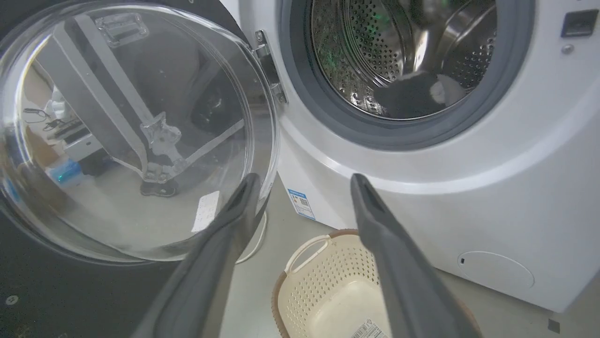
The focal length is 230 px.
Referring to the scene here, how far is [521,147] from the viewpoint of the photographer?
0.884ft

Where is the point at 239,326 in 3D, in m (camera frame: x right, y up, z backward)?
(-0.142, -0.389, -0.550)

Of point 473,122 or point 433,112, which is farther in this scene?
point 433,112

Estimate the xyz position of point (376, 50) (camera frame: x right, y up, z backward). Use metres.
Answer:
(0.231, 0.344, -0.673)

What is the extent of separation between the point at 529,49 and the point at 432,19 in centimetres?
42.0

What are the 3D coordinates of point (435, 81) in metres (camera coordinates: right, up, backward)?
(0.258, 0.160, -0.424)

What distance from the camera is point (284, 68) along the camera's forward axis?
43.8cm

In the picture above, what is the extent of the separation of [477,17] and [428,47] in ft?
0.383

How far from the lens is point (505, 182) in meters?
0.292

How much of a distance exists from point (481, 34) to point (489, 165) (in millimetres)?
375

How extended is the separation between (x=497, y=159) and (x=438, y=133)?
0.079 m

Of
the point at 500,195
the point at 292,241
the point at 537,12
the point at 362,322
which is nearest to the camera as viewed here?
the point at 537,12

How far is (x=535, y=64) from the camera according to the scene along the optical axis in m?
0.221

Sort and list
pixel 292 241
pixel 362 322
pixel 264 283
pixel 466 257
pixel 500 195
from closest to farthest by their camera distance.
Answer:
pixel 500 195 → pixel 466 257 → pixel 362 322 → pixel 264 283 → pixel 292 241

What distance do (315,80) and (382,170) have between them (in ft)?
0.720

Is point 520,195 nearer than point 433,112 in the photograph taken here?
Yes

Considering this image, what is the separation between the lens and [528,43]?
0.216 m

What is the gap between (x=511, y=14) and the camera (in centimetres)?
20.9

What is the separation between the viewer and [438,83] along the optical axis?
42.3 cm

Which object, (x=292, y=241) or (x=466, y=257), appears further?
(x=292, y=241)

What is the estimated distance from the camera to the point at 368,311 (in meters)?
0.488

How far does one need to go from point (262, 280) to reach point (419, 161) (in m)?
0.509

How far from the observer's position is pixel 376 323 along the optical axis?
0.465 meters
